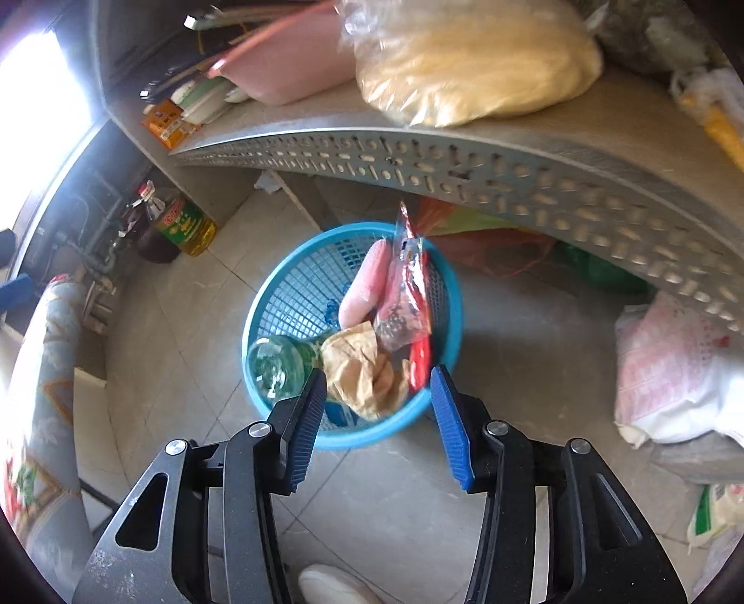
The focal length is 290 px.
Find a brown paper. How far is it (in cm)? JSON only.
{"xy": [358, 366], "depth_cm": 26.7}
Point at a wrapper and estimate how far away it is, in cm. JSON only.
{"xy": [409, 288], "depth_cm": 24.8}
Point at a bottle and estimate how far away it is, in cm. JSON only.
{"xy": [275, 363], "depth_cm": 27.7}
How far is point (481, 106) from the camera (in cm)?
11.9
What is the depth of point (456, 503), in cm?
33.9
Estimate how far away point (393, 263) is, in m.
0.294
